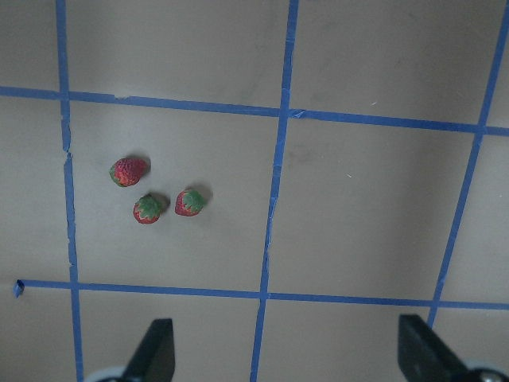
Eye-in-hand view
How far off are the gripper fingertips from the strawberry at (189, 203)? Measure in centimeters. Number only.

27.2

